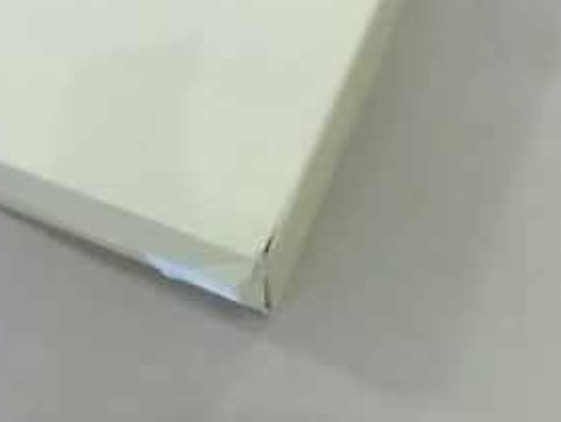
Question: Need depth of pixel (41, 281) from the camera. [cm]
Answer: It's roughly 43.1 centimetres from the lens.

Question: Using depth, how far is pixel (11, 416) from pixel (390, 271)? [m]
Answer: About 0.243 metres apart.

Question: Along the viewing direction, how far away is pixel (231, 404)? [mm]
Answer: About 407 millimetres from the camera.

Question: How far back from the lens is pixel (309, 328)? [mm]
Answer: Roughly 422 millimetres.

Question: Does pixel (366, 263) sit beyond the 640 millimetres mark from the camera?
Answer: no

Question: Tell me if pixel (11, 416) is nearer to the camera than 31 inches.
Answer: yes

